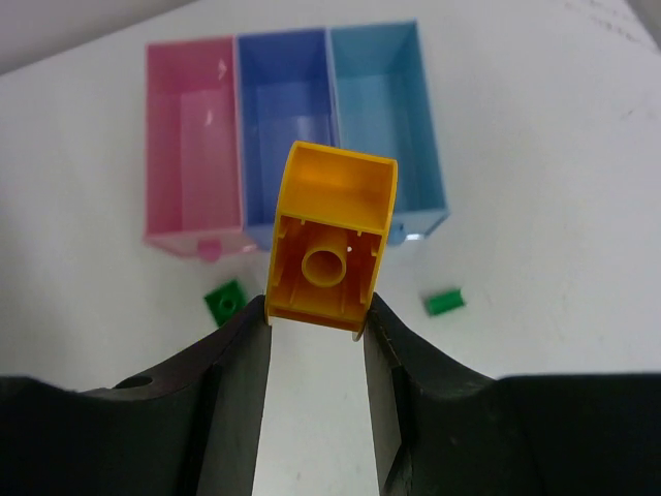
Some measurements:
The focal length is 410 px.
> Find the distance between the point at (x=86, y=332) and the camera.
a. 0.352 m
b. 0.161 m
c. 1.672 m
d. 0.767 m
a
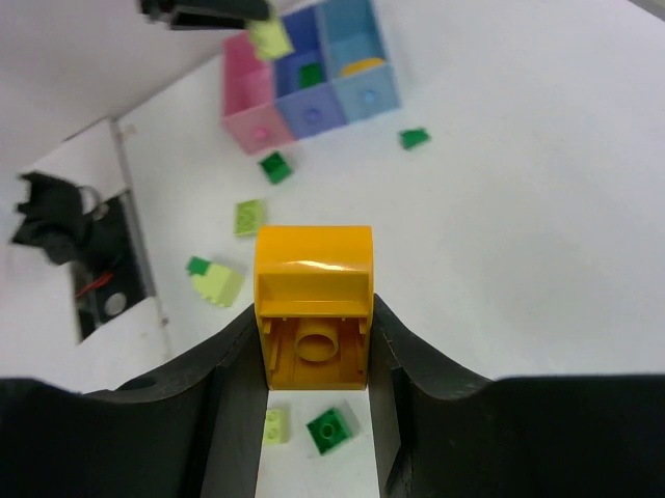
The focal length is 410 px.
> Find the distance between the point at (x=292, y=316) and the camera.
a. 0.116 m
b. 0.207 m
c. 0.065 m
a
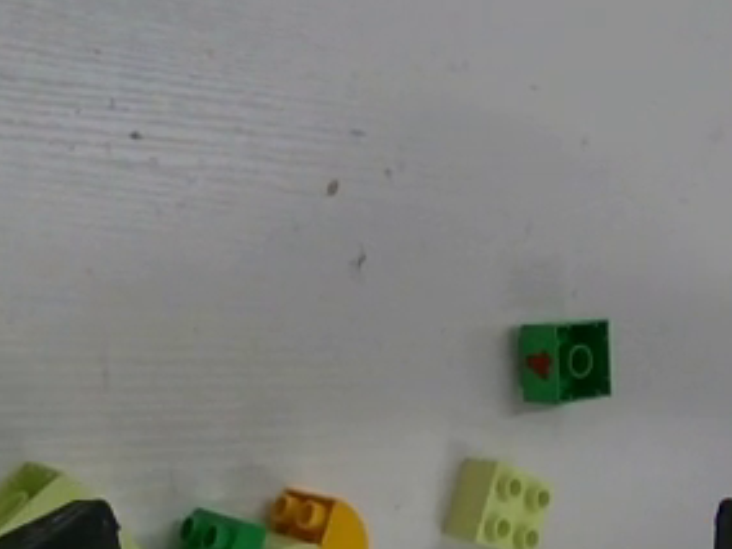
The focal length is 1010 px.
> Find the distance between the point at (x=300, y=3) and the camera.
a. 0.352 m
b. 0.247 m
a
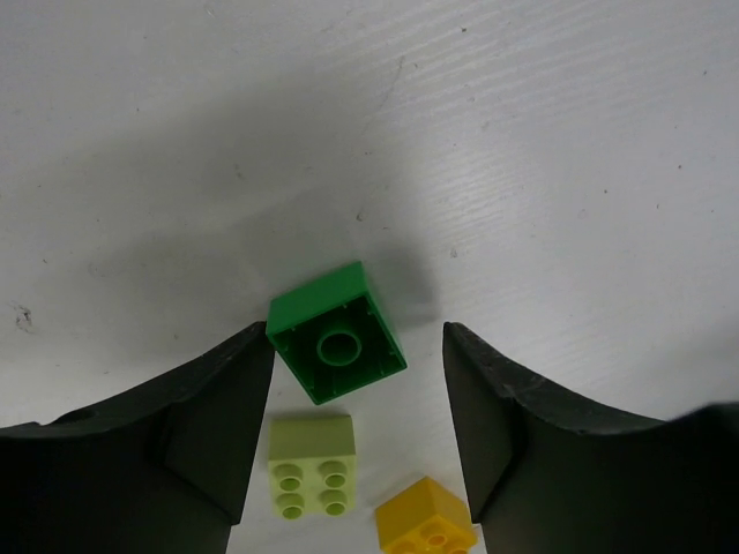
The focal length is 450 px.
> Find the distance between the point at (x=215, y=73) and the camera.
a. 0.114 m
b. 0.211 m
a
